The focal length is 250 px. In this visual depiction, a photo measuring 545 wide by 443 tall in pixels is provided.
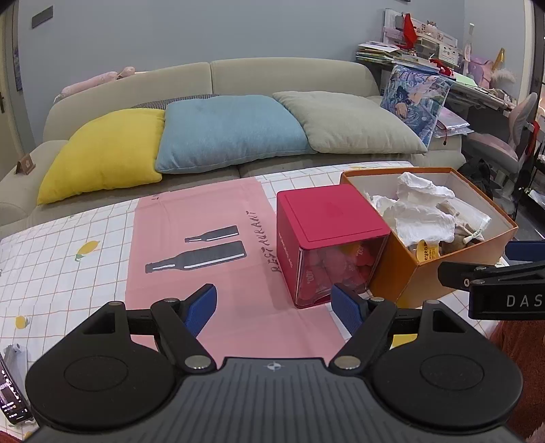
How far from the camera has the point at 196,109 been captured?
70.2 cm

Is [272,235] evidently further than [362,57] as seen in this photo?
No

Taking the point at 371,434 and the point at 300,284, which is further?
the point at 300,284

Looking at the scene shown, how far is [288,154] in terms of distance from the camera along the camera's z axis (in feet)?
2.224

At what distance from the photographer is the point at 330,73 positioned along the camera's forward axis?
120.2cm

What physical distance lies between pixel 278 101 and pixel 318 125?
0.275 m

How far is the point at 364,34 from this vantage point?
1.231 meters

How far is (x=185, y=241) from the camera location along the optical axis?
0.435m

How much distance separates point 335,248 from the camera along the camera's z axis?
0.924 ft

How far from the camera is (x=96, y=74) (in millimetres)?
961

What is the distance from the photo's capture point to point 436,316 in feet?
0.262

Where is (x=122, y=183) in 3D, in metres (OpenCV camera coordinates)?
(-0.383, -0.114, 0.557)

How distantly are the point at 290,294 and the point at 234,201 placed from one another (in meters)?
0.250

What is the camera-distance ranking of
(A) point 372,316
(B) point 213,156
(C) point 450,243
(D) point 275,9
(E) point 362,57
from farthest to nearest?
(E) point 362,57 > (D) point 275,9 > (B) point 213,156 > (C) point 450,243 > (A) point 372,316

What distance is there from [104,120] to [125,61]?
25.65 inches

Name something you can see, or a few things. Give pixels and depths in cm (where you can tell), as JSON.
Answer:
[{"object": "red cube container", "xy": [324, 218], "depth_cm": 30.0}, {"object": "phone", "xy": [10, 395]}, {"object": "pink mat", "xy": [191, 238], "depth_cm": 44.1}, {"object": "orange box", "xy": [405, 276], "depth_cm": 26.8}]

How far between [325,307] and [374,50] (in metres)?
1.537

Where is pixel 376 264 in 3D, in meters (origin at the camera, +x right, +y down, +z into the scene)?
(0.137, 0.048, 0.320)
